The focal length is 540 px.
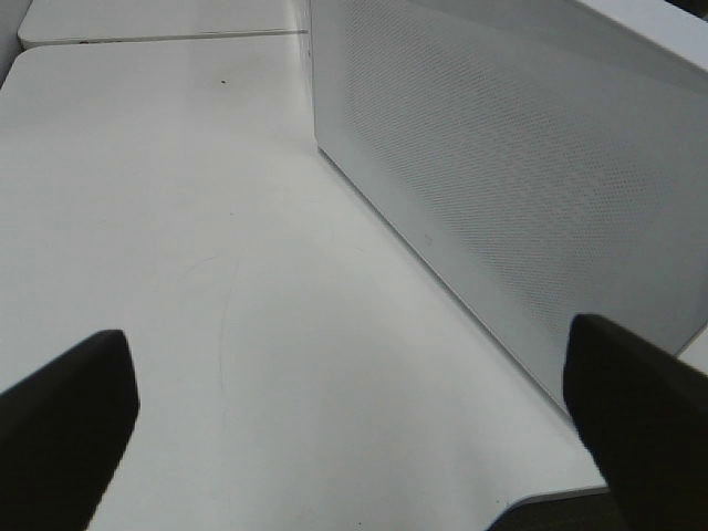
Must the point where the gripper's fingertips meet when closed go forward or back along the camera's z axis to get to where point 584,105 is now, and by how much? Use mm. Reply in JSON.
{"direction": "forward", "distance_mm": 135}

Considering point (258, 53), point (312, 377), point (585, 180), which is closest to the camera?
point (585, 180)

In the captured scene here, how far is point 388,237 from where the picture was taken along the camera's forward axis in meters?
0.48

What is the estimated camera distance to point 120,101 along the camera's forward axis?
1.965 feet

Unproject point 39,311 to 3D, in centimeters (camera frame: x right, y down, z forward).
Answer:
(-23.9, 5.4, 42.1)

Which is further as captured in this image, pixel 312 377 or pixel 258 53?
pixel 258 53

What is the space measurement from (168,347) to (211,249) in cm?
9.6

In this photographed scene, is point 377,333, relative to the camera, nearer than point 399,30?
No

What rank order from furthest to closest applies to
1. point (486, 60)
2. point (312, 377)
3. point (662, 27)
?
point (312, 377) → point (486, 60) → point (662, 27)

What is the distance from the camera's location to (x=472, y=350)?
0.41m

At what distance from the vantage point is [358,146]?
46.9 cm

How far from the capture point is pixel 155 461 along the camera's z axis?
1.147 feet

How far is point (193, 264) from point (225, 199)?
0.258 ft

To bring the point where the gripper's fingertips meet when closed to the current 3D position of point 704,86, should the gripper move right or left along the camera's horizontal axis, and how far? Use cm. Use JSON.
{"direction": "right", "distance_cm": 13.2}

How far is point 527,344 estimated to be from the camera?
1.257 ft

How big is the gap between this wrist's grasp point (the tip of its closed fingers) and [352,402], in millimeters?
269

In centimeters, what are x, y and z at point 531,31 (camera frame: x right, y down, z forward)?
(8.6, -10.1, 26.5)

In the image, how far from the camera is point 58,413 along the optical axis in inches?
3.63

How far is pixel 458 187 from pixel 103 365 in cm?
29.4

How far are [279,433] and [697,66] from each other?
30.5 centimetres

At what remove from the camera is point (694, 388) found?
0.285ft

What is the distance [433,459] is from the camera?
354mm

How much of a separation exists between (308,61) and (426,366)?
418 millimetres

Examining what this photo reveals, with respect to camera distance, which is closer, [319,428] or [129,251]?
[319,428]

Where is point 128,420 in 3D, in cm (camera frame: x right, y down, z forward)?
(-4.8, 3.9, 11.8)

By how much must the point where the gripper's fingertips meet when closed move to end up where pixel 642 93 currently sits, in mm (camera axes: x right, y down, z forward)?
(121, -93, 109)

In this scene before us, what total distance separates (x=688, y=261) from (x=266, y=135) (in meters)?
0.42
